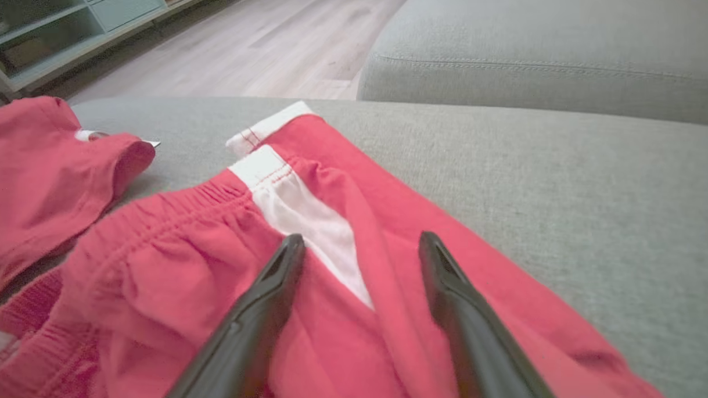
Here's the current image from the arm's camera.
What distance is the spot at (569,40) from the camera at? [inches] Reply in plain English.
Estimated at 13.8 inches.
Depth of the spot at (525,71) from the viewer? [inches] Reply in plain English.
Roughly 14.3 inches.
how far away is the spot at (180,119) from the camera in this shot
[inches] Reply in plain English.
Approximately 11.1 inches.
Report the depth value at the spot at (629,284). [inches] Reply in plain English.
The spot at (629,284) sits about 4.3 inches away.
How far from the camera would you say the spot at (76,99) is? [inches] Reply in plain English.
It's roughly 57.2 inches from the lens.
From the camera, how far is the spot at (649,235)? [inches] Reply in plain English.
Estimated at 4.9 inches.
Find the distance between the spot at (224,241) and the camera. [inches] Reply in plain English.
Looks like 3.9 inches.
